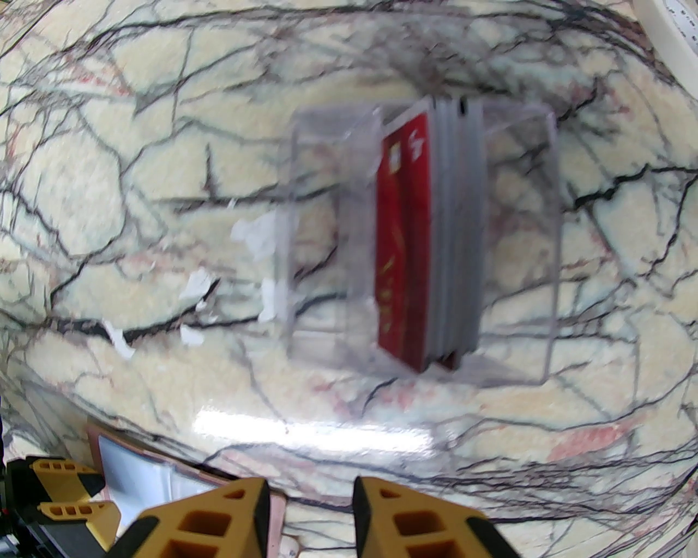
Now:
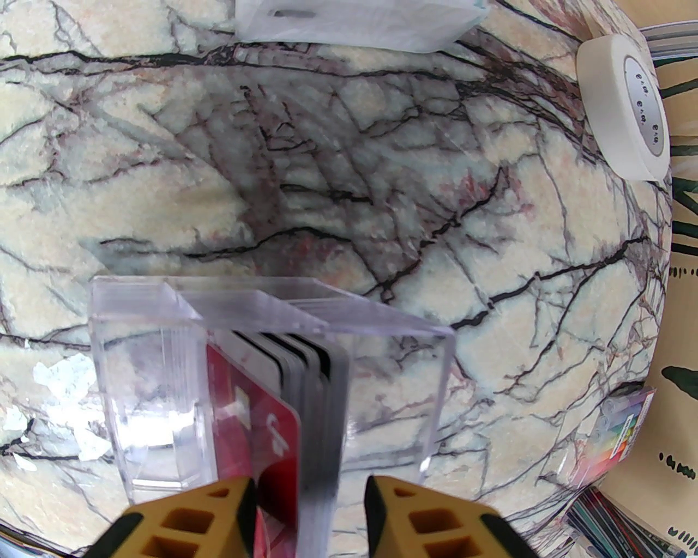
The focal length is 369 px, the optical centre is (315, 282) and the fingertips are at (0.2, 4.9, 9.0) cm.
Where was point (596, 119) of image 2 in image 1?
[662, 49]
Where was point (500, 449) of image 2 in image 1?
[648, 348]
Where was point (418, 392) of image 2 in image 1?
[571, 253]
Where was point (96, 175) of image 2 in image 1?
[306, 76]
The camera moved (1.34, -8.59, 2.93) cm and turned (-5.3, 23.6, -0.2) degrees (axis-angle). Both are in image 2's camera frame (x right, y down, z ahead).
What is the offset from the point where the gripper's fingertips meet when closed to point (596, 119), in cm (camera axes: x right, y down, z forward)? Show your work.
Match in image 1: (662, 49)
Lens distortion: too large to triangulate
Estimated depth ≈ 16.7 cm
Right of the camera ≈ 19.0 cm
Down from the camera ≈ -11.0 cm
Offset = (right, down, depth) - fingertips = (19.0, -11.0, 16.7) - (0.2, 4.9, 9.0) = (18.8, -15.9, 7.7) cm
Between the fingers? no
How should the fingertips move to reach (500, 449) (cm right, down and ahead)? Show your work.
Match in image 1: (648, 348)
Lens distortion: too large to triangulate
Estimated depth ≈ 19.9 cm
Right of the camera ≈ 12.3 cm
Down from the camera ≈ 11.1 cm
Offset = (right, down, depth) - fingertips = (12.3, 11.1, 19.9) - (0.2, 4.9, 9.0) = (12.1, 6.2, 10.9) cm
Between the fingers? no
